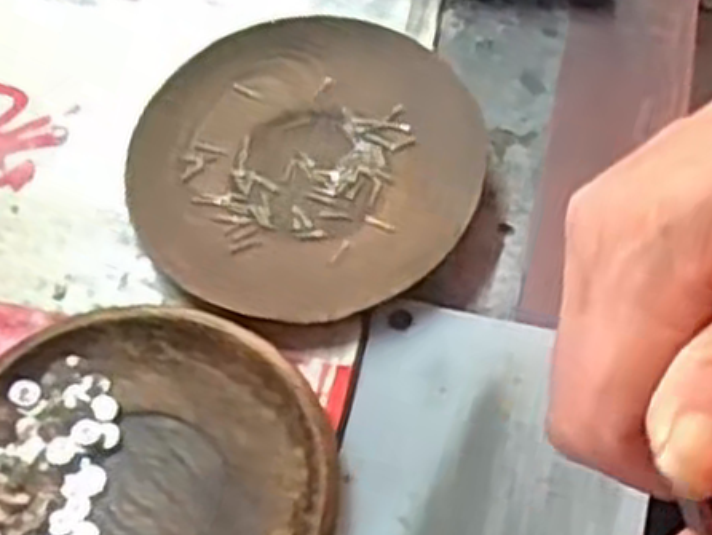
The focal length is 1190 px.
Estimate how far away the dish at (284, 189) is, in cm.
40.1
